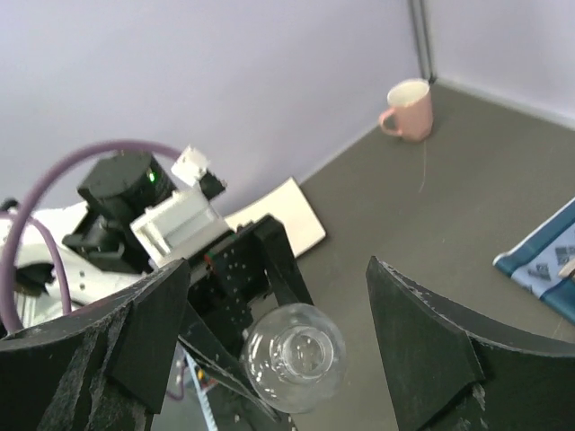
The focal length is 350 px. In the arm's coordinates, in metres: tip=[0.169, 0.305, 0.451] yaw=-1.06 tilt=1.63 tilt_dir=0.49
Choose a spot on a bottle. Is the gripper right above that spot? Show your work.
Bottle: pixel (294, 361)
Where the gripper would land: (342, 354)
Gap right in the picture ≈ -0.028 m
Gap up in the picture ≈ -0.004 m
Picture right, in the arm's axes = (cos(yaw), sin(yaw)) = (cos(-1.06), sin(-1.06)) = (0.489, -0.872)
Picture up, in the arm's axes = (-sin(yaw), cos(yaw)) = (0.872, 0.489)
Move = gap right · picture right + gap up · picture up = -0.028 · (0.489, -0.872) + (-0.004) · (0.872, 0.489) = (-0.017, 0.022) m
New position = tip + move = (0.169, 0.305) + (-0.017, 0.022) = (0.152, 0.327) m
Distance to move = √((-0.017)² + 0.022²) = 0.028 m
Lined up (within 0.02 m)? 0.028 ≥ 0.02, so no
